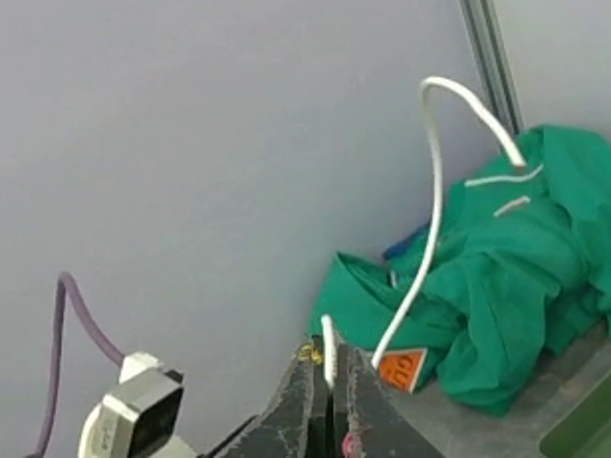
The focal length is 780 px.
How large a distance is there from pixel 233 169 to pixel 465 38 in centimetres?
37.1

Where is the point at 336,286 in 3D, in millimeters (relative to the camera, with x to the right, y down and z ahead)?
(39, 71, 956)

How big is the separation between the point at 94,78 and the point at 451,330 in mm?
458

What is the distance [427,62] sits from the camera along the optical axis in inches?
39.53

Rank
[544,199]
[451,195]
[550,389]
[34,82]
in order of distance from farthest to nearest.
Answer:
[451,195] → [544,199] → [550,389] → [34,82]

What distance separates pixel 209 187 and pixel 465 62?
39.8cm

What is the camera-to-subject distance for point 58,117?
778 mm

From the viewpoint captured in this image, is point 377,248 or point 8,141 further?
point 377,248

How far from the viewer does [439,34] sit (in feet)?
3.282

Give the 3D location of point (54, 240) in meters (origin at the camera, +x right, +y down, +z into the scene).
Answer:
(-0.257, 0.013, 0.810)

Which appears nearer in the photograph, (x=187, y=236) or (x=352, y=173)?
(x=187, y=236)

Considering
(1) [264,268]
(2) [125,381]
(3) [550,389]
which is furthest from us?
(1) [264,268]

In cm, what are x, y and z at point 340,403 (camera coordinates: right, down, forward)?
(0.5, 2.5, 11.0)

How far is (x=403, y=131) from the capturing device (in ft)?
3.331

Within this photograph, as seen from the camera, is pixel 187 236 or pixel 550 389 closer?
pixel 550 389

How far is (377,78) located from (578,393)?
0.446 meters

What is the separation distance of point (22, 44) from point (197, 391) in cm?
44.9

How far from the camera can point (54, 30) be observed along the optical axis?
0.754 m

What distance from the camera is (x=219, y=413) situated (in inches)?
38.66

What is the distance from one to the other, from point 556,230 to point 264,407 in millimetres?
443

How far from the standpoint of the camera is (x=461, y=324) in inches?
33.12

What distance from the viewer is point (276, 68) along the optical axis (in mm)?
891

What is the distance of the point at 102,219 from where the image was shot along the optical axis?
831 mm
